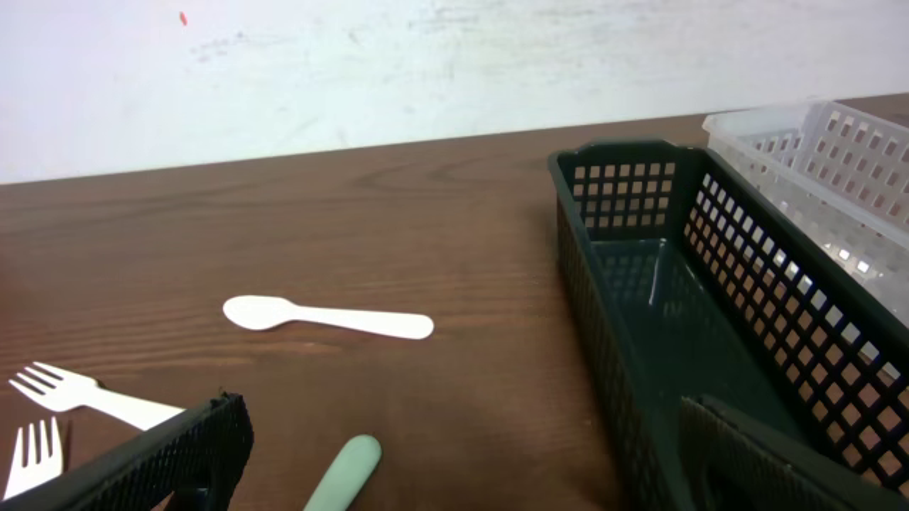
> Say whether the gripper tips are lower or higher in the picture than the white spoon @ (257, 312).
Lower
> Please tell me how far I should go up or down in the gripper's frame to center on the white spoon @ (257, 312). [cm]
12.3 down
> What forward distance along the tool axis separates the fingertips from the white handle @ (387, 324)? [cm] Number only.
21.0
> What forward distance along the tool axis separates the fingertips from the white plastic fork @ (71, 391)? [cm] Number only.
16.1
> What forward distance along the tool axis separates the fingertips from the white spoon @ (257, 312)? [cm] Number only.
22.8
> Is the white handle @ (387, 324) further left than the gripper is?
Yes
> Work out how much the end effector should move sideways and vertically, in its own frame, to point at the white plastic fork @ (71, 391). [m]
0.256 left and 0.142 down
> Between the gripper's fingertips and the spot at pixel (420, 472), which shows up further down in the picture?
The spot at pixel (420, 472)
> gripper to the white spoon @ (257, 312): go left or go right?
left
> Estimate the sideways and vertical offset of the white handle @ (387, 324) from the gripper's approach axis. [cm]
5.1 left and 12.0 down
